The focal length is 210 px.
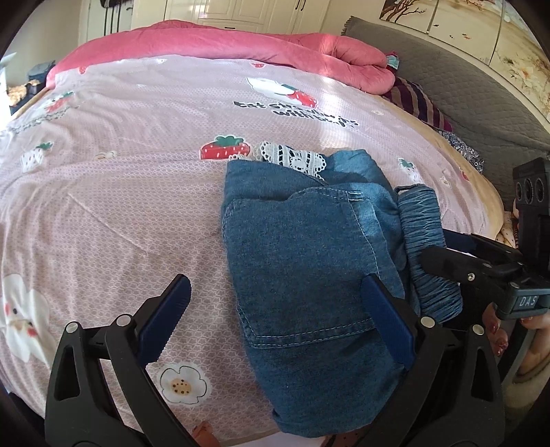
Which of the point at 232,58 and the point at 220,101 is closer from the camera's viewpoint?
the point at 220,101

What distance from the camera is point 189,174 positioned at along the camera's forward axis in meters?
0.187

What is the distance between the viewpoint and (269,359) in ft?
0.292

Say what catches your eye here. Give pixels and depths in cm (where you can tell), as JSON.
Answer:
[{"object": "pink strawberry-print bedcover", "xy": [120, 193], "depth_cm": 15.5}, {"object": "grey headboard", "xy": [464, 93]}, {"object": "rolled pink duvet", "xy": [223, 45], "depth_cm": 48.7}]

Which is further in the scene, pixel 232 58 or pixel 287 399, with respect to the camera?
pixel 232 58

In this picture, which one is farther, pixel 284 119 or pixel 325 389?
pixel 284 119

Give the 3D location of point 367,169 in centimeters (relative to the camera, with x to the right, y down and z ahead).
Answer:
(10.0, -5.4, 20.9)

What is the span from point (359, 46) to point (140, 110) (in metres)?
1.122

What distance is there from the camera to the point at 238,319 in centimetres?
11.8

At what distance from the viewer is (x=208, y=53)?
48.6cm

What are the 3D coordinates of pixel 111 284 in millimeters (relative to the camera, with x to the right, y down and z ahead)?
(-110, 44, 107)

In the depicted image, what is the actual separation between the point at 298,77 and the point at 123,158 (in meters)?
0.509

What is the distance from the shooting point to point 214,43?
1.563 ft

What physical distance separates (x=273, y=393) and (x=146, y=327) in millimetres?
72

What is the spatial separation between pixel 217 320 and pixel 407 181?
0.309m

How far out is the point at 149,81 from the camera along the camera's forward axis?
32.0 centimetres

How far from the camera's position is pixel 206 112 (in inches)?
10.71

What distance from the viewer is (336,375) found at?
3.11 inches
